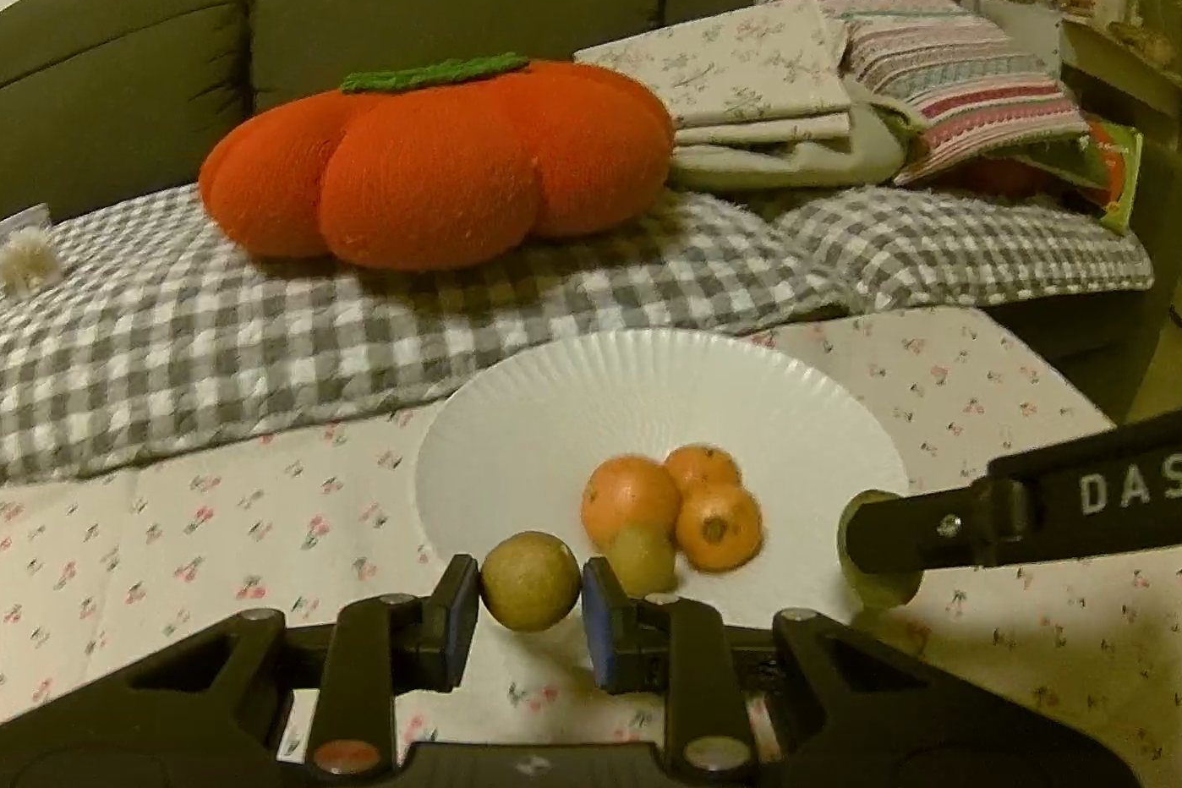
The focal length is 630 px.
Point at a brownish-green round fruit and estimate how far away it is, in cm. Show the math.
Position in the image: (528, 579)
Edges: (530, 531), (530, 632)
Apparent span = 632 - 531 = 101 px
True span ~ 2.5 cm
Depth = focal length * true span / apparent span = 630 * 2.5 / 101 = 15.6 cm
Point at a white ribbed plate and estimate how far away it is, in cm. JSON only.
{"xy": [625, 380], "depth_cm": 32.6}
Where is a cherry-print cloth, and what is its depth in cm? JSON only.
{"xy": [117, 555], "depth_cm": 27.3}
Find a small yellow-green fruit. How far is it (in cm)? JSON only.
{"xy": [644, 555], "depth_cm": 21.8}
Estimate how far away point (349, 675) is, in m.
0.078
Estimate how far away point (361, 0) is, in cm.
68.3
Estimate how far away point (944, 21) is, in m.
0.512
